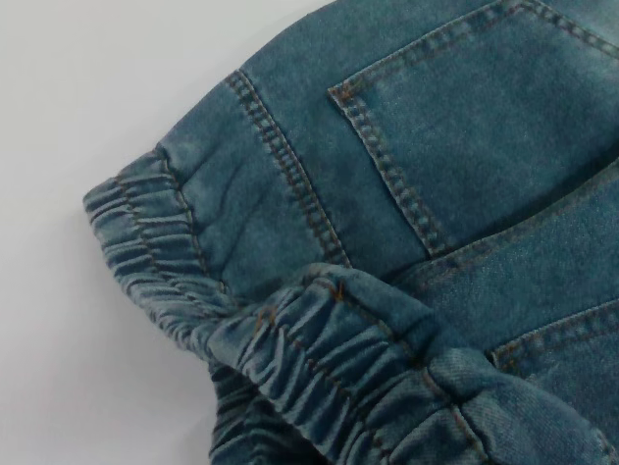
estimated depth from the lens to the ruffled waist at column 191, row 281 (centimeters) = 26
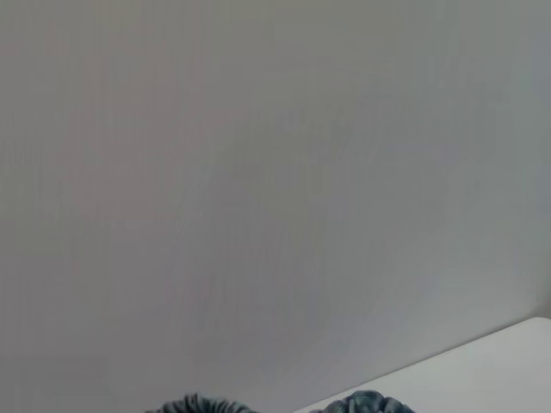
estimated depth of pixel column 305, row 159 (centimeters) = 42
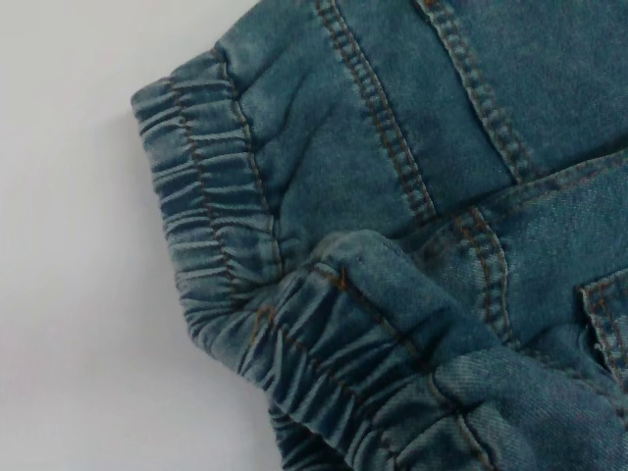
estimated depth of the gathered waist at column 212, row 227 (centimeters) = 24
